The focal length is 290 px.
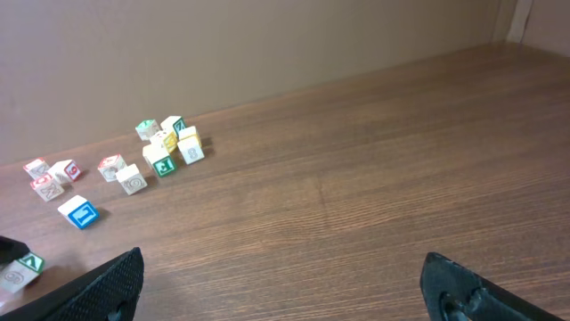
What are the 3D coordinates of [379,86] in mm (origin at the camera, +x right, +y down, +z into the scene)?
(184, -138, 544)

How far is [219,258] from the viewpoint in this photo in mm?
304

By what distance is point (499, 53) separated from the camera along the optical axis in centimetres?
55.1

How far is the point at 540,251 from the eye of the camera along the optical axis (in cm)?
24.0

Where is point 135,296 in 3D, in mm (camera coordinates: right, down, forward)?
(-47, 44, 91)

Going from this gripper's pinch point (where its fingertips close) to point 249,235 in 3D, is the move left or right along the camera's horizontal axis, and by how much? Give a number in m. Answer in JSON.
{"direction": "left", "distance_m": 0.036}

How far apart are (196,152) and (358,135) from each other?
0.833 ft

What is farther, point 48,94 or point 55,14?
point 48,94

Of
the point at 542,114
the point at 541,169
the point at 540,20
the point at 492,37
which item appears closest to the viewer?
the point at 541,169

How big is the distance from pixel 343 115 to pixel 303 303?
0.321 meters

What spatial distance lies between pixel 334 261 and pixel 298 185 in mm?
117

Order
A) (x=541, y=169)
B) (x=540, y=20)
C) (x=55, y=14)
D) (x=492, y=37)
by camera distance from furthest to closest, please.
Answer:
(x=492, y=37) → (x=540, y=20) → (x=55, y=14) → (x=541, y=169)

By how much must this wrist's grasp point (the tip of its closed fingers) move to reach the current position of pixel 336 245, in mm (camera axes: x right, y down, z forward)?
(54, 50, 192)

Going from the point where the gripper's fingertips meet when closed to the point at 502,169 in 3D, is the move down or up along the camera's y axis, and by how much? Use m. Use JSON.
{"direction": "up", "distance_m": 0.024}

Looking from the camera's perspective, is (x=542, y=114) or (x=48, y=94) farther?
(x=48, y=94)

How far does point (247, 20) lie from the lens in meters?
0.528

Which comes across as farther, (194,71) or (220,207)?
(194,71)

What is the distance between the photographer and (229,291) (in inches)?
10.68

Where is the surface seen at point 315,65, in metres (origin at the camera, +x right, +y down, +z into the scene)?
(0.069, -0.194, 0.593)

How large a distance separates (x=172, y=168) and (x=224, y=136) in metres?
0.108

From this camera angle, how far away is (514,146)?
13.51 inches

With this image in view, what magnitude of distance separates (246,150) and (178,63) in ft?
0.788

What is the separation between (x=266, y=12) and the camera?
52.6 centimetres

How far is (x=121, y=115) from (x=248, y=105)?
0.264 metres

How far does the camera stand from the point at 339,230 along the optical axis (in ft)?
0.983

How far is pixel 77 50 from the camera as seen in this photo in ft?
1.699

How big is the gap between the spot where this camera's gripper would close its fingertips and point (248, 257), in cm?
21.5
